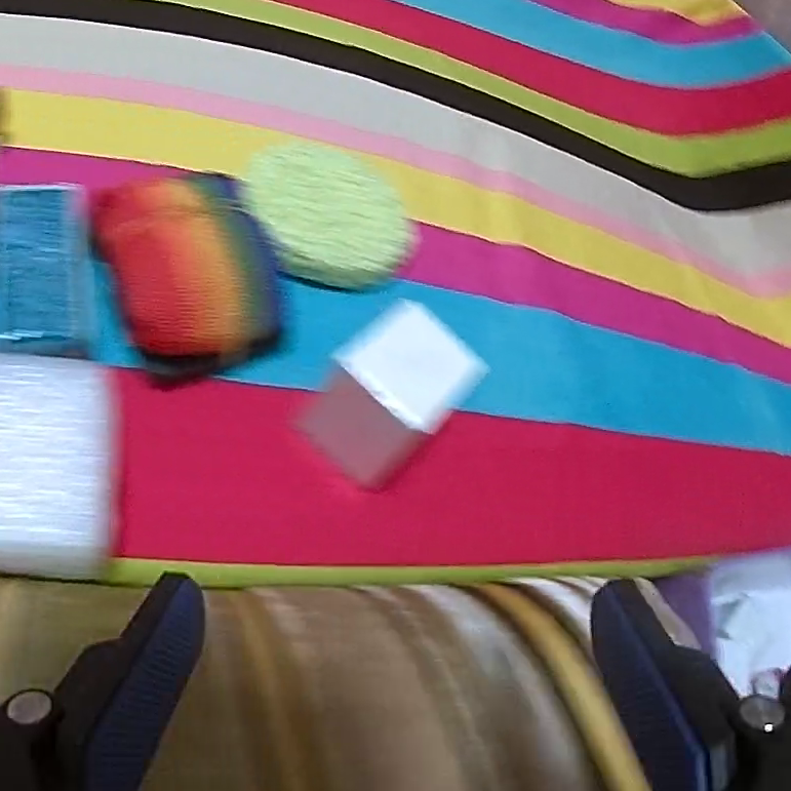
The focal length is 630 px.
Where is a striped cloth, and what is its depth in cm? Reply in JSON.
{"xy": [492, 32], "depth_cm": 47.0}
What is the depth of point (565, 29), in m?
0.501
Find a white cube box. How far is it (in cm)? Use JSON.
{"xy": [390, 391], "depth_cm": 18.6}
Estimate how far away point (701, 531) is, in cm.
28.4
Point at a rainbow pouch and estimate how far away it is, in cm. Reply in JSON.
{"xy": [185, 278], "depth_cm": 18.7}
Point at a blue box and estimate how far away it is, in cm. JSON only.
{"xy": [41, 278], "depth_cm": 16.9}
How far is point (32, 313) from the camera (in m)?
0.162
